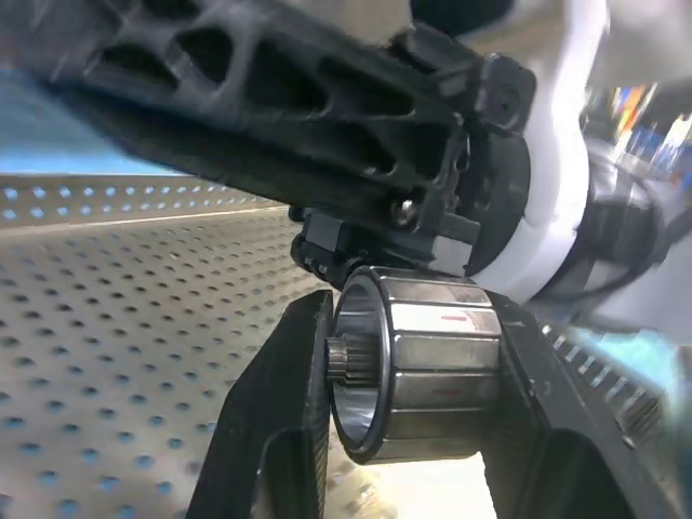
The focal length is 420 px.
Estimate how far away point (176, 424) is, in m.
0.20
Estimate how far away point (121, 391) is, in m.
0.20
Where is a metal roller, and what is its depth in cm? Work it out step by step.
Position in the image: (414, 345)
Edge pixels: (408, 459), (416, 272)
Apparent size = sqrt((416 - 408)^2 + (459 - 272)^2) = 187 px
Real size: about 3.3 cm
Depth = focal length * real size / apparent size = 420 * 3.3 / 187 = 7.4 cm
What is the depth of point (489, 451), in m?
0.07
